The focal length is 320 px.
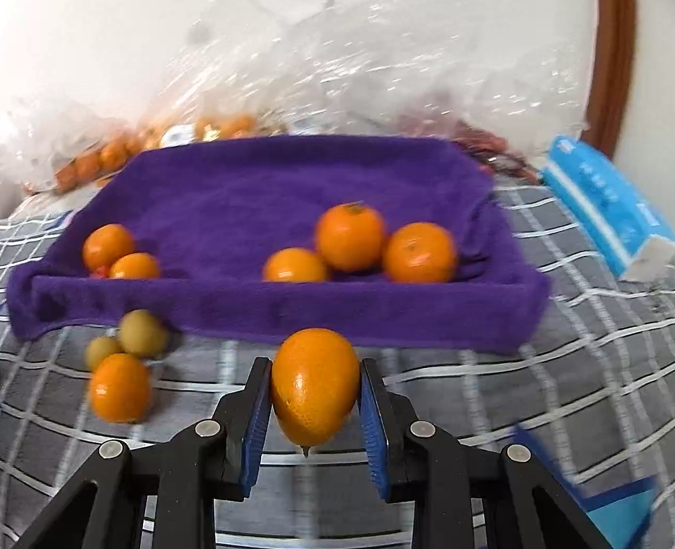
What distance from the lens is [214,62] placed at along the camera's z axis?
316mm

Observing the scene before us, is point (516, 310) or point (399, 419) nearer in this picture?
point (399, 419)

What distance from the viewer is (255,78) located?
33.3cm

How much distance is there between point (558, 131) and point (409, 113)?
0.835ft

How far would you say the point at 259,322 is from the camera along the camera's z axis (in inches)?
6.24

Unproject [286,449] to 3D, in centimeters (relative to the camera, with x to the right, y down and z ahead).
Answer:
(-2.1, 7.6, 12.6)

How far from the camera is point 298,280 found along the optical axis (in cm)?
16.2

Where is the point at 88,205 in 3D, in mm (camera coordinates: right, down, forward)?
(-215, -63, 216)

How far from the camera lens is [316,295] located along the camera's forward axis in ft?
0.490

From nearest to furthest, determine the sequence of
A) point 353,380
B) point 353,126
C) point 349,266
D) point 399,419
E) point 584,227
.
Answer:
point 399,419 < point 353,380 < point 349,266 < point 584,227 < point 353,126

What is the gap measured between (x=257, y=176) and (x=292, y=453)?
0.252m

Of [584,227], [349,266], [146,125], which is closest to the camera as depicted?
[349,266]

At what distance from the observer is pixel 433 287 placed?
0.150 meters

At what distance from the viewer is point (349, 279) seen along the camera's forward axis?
19.8 centimetres

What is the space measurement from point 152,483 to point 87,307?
0.153 m

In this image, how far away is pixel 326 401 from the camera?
9.6cm

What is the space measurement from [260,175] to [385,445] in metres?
0.277

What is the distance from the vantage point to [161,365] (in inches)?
6.01

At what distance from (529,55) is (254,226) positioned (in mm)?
418

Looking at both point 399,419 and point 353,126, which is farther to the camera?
point 353,126

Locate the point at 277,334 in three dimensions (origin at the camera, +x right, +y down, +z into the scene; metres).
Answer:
(-0.031, 0.031, 0.163)

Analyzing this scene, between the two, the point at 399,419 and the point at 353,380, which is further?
the point at 353,380

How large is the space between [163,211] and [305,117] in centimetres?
17.6
